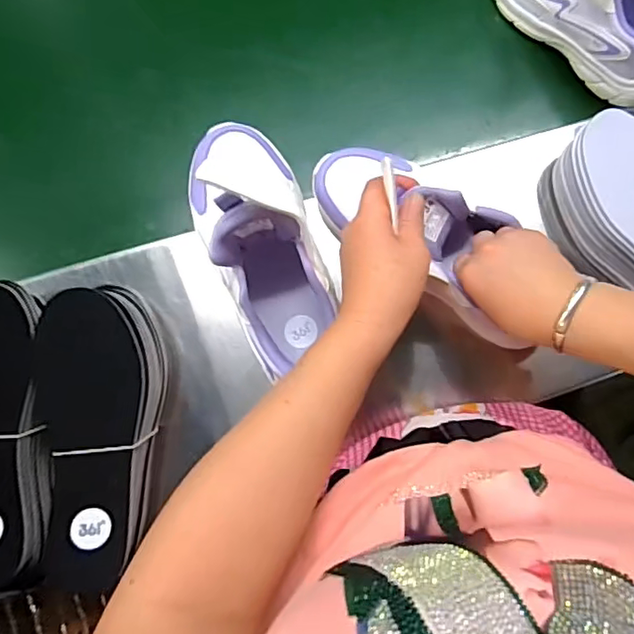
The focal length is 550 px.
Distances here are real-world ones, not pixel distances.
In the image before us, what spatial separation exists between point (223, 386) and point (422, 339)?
0.720ft

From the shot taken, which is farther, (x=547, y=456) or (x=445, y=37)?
(x=445, y=37)

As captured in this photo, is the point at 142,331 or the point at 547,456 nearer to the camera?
the point at 547,456

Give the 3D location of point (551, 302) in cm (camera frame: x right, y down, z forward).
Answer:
(15.0, -0.9, 32.8)

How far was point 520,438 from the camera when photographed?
1.074 ft

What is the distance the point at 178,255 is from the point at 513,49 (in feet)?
1.299

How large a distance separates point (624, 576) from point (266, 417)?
19.4cm

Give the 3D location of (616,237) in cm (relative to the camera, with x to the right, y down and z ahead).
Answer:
(25.9, -6.8, 43.2)

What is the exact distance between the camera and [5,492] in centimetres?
45.5

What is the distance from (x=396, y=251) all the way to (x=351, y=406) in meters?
0.100

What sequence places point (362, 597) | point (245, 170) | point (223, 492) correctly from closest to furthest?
point (362, 597) → point (223, 492) → point (245, 170)

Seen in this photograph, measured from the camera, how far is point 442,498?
0.307 meters

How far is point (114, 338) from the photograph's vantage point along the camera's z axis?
0.453 meters

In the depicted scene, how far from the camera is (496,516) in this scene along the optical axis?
0.280 metres

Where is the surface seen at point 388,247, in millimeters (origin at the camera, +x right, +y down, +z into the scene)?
(48, -46, 347)

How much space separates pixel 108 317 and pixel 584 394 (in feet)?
2.866

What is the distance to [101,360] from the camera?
1.494 ft

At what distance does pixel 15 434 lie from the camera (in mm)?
462

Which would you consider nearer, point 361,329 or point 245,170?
point 361,329

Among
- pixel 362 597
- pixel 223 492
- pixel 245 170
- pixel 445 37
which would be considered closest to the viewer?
pixel 362 597

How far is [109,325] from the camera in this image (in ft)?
1.483

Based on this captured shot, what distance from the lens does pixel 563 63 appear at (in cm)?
51.4

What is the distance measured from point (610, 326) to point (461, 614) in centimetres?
18.4
